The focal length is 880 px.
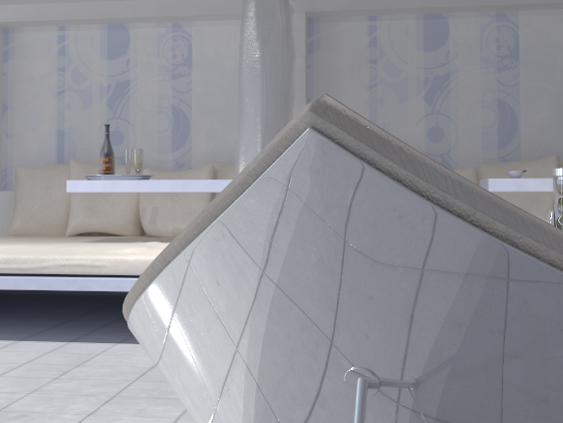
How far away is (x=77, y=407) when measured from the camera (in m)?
2.79

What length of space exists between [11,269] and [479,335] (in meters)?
3.39

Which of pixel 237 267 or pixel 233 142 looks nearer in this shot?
pixel 237 267

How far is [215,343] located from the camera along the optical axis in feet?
3.43

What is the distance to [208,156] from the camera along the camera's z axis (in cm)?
608

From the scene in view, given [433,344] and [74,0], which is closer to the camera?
[433,344]

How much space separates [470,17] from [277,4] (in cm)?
186

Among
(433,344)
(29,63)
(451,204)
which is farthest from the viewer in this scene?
(29,63)

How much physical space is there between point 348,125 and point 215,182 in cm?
384

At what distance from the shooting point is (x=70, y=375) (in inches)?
129

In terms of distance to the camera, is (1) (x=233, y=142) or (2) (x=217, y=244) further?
(1) (x=233, y=142)

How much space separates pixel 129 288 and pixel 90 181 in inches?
40.9

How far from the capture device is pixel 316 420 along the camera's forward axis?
1023mm

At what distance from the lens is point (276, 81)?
454 centimetres

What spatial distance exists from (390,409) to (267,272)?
0.65 feet

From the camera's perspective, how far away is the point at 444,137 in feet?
19.4

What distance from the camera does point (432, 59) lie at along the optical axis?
19.4 feet

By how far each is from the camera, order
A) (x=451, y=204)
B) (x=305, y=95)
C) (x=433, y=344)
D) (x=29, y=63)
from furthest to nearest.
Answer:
(x=29, y=63) > (x=305, y=95) > (x=433, y=344) > (x=451, y=204)

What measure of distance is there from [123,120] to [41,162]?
667mm

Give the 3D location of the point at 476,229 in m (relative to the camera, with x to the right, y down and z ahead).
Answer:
(0.18, 0.02, 0.82)

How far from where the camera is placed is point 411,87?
19.4 ft

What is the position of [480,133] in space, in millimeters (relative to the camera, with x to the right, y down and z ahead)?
(1313, -519, 5884)

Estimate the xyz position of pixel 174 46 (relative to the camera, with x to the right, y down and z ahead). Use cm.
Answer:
(-75, -115, 610)
